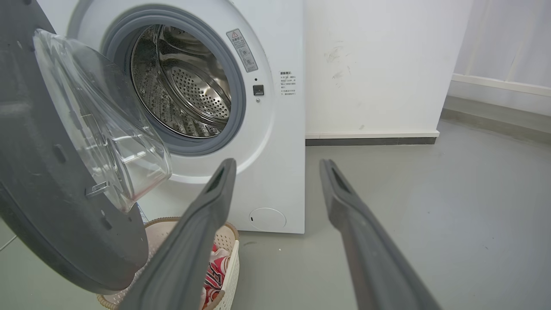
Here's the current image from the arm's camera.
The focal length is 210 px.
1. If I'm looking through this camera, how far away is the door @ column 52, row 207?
~159 mm
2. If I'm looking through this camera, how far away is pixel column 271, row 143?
~497 mm
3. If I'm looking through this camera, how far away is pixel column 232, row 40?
~407 mm
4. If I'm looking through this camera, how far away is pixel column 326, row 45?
~921 mm
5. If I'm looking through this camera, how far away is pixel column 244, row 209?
~633 mm
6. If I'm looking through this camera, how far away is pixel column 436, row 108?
~1001 mm
